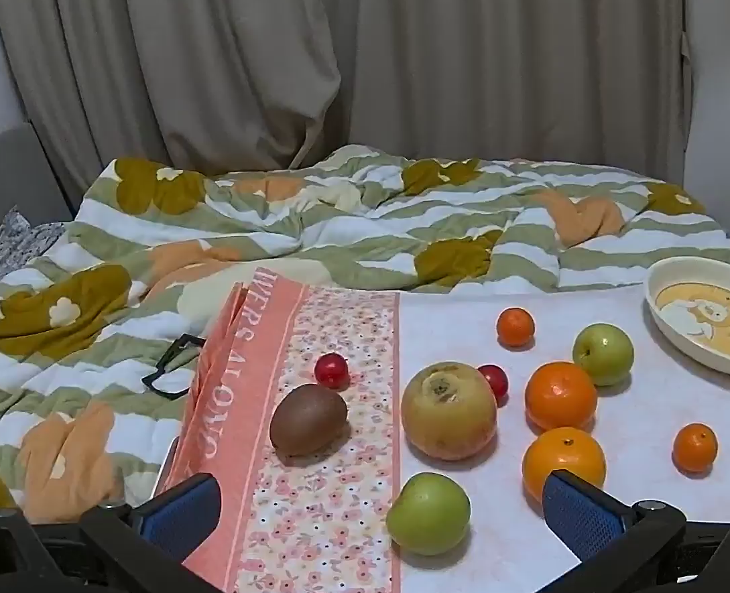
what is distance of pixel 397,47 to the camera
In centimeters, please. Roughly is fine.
139
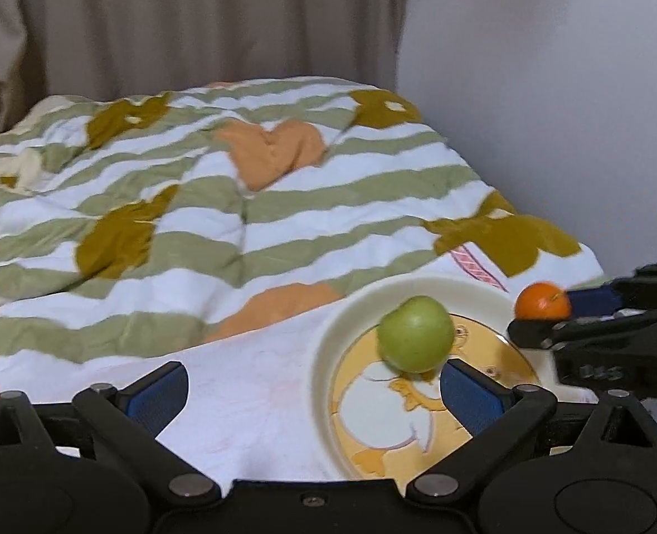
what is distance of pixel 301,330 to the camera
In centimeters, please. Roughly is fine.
33
